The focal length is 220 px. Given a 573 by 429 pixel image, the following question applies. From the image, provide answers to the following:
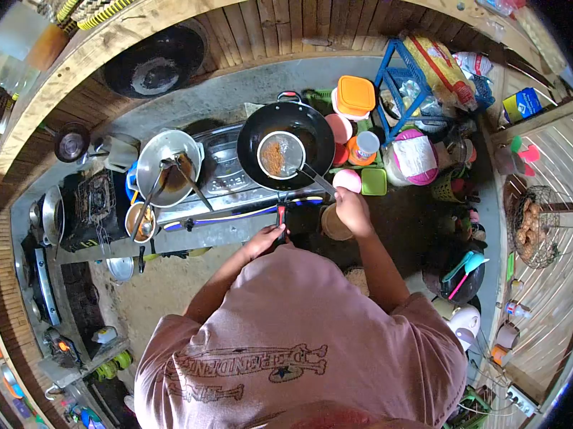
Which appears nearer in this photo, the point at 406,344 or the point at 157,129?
the point at 406,344

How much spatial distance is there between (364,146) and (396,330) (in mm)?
639

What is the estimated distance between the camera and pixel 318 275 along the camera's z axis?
1.319ft

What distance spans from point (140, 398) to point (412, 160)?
936 mm

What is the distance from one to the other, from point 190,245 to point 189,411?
84.1 centimetres

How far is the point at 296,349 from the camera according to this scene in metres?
0.226

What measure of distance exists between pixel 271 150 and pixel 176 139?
37.4cm

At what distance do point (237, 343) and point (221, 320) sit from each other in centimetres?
5.8

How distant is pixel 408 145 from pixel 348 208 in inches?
15.91

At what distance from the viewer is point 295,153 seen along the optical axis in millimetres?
679

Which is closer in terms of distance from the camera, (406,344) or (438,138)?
(406,344)

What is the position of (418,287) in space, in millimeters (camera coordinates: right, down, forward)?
(628, 333, 861)

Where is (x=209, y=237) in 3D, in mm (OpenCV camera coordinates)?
(-335, 101, 914)

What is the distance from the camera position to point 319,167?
0.679 meters

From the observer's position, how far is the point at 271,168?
2.291 feet

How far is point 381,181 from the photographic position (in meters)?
0.830

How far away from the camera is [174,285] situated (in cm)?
158.0

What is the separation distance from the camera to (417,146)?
68.5 cm

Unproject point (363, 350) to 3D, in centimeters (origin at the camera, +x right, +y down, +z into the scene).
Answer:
(9.5, 16.1, 21.4)

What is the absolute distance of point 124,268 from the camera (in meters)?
1.422
